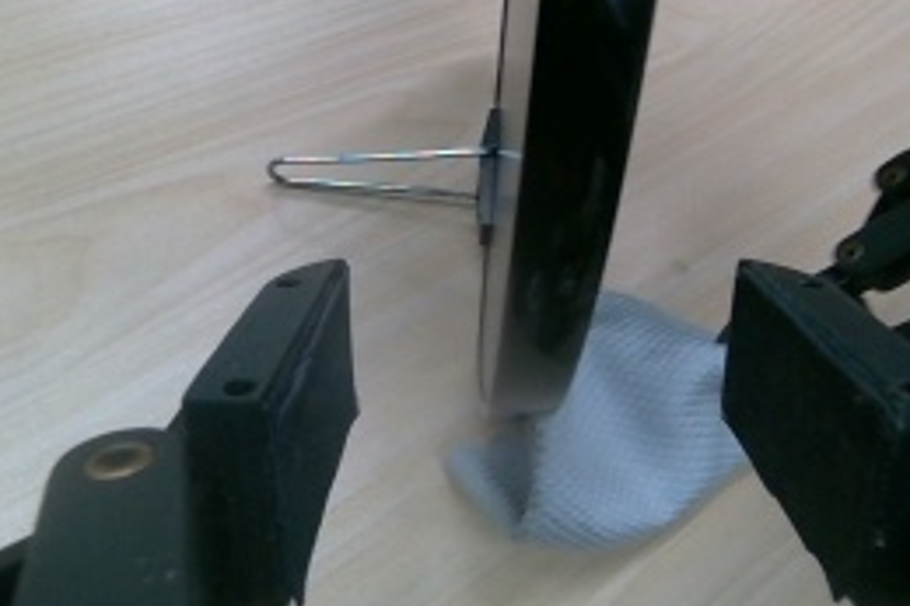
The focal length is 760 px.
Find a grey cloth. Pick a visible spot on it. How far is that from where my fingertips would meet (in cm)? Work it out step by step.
Where the fingertips would meet: at (530, 320), depth ≈ 11.4 cm
Grey cloth: at (593, 474), depth ≈ 20.8 cm
Ahead = object depth − fingertip depth = 20.8 − 11.4 = 9.4 cm
Right of the fingertips ≈ 2.5 cm
Down from the fingertips ≈ 4.8 cm
Straight-line distance = √(ahead² + right² + down²) = √(9.4² + 2.5² + 4.8²) = 10.8 cm
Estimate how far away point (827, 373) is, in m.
0.079
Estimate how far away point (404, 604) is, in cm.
20.4
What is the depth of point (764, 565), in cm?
23.0
